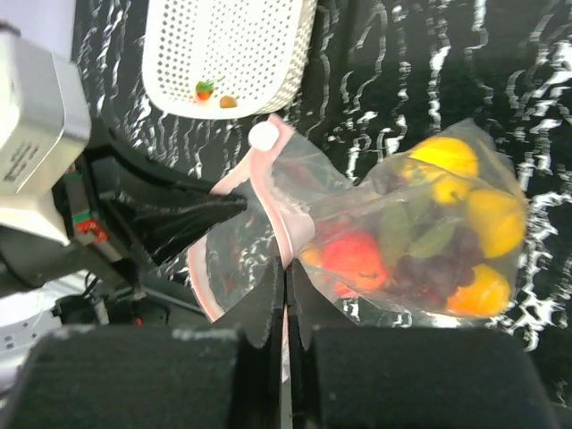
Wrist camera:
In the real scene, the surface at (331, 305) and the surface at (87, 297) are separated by 56.8 cm, point to point.
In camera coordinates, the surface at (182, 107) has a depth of 46.9 cm.
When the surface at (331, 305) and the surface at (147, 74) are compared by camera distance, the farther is the surface at (147, 74).
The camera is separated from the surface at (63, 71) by 12.4 cm.
